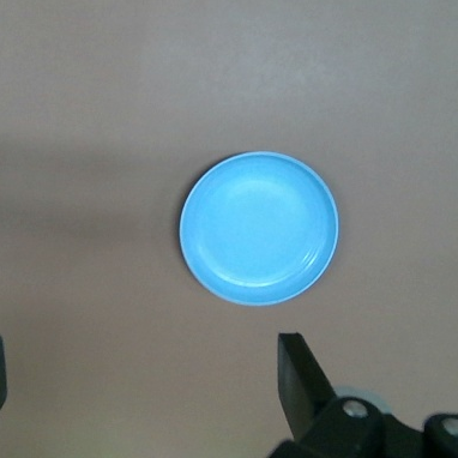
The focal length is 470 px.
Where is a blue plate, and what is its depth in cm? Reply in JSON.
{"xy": [259, 217], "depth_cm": 59.5}
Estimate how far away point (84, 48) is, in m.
0.570
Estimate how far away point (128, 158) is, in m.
0.590
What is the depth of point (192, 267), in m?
0.583
